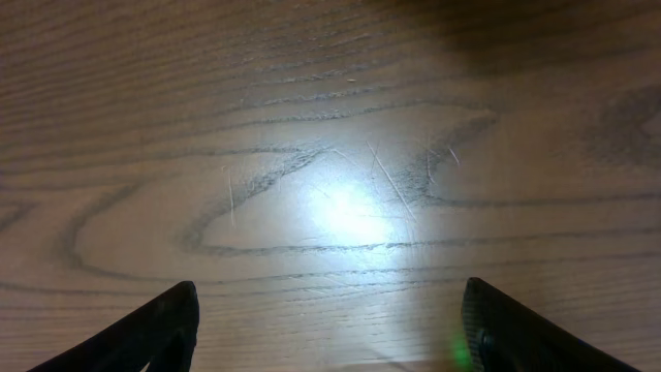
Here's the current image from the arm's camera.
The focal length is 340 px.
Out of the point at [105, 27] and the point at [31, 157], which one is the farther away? Farther: the point at [31, 157]
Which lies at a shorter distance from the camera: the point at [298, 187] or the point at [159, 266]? The point at [298, 187] is closest.
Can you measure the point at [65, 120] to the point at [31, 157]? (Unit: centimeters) Approximately 3.9 cm.
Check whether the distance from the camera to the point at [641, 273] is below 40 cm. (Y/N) Y
